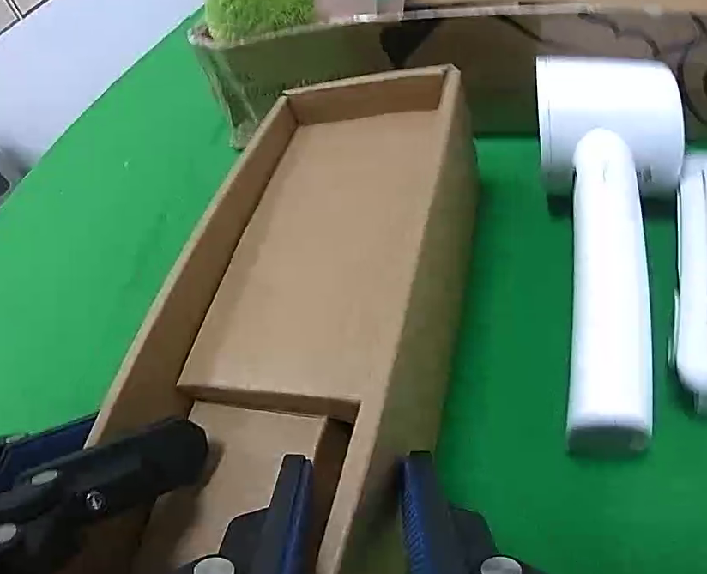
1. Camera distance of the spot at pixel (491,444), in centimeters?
15.8 cm
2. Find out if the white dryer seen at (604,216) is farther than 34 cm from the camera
no
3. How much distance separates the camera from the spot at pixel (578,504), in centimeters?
13.6 cm
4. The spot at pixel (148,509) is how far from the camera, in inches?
5.3 in
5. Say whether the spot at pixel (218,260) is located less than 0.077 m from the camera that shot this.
no
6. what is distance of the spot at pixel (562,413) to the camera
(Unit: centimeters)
15.7 cm
